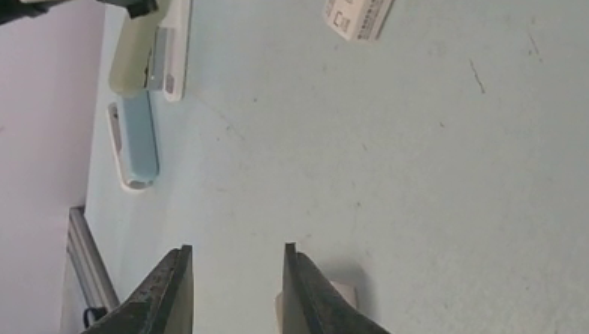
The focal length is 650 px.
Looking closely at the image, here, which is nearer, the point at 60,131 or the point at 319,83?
the point at 319,83

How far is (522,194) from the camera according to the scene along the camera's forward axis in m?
0.253

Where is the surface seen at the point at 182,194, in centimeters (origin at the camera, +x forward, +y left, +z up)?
(55.8, 9.8, -2.4)

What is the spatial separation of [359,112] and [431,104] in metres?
0.052

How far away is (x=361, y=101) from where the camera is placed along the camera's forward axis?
0.336m

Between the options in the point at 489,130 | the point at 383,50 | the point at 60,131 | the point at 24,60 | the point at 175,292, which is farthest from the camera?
the point at 60,131

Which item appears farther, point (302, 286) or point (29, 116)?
point (29, 116)

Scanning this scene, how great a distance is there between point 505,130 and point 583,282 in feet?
0.209

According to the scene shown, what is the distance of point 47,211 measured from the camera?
36.82 inches

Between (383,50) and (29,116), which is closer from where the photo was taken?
(383,50)

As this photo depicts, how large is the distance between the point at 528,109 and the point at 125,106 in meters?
0.440

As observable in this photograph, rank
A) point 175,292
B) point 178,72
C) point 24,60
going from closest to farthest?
point 175,292 → point 178,72 → point 24,60

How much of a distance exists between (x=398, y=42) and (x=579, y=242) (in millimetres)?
127

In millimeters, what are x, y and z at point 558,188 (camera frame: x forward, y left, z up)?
(239, -94, -8)

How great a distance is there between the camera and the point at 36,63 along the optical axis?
82.4cm

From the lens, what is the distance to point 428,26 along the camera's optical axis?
0.294 meters

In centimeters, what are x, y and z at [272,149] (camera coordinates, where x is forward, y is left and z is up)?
(41.8, 1.5, 1.1)

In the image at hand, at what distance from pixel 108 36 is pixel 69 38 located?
4.68 inches

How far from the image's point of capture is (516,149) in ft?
0.835

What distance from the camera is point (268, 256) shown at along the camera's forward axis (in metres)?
0.426

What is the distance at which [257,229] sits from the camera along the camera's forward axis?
0.437m

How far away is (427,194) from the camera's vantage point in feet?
0.974

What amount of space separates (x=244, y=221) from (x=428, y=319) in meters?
0.188
